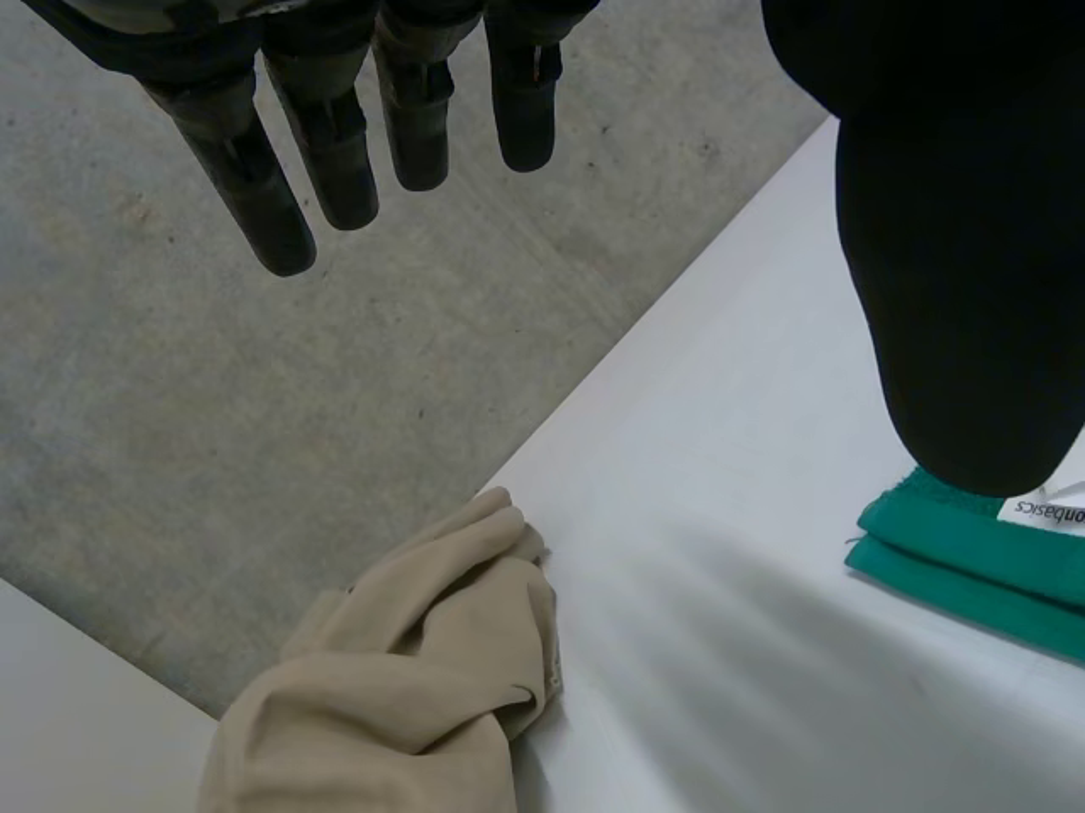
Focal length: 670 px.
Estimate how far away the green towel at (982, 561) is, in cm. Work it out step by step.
Actual span ≈ 3.5 cm
Edges: (961, 617), (998, 522)
Apparent span = √((998 − 961)² + (617 − 522)²) = 102 px
Depth = focal length × actual span / apparent span = 670 × 3.5 / 102 = 23.0 cm
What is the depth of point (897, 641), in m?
0.223
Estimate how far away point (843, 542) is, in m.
0.272
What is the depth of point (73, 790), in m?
0.461
